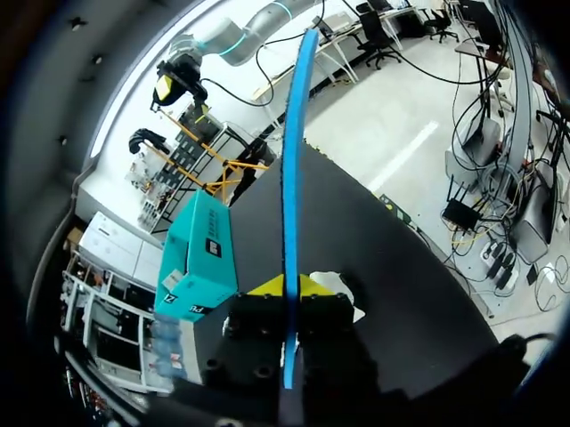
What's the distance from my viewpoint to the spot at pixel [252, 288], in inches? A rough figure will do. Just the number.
17
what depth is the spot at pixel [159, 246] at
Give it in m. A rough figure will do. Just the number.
2.73
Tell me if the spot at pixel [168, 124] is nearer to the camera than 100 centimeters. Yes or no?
no
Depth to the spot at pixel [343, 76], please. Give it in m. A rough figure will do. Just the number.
2.59
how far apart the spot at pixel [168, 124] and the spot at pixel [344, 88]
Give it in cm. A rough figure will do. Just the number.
277
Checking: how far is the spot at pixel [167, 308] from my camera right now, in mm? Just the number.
424
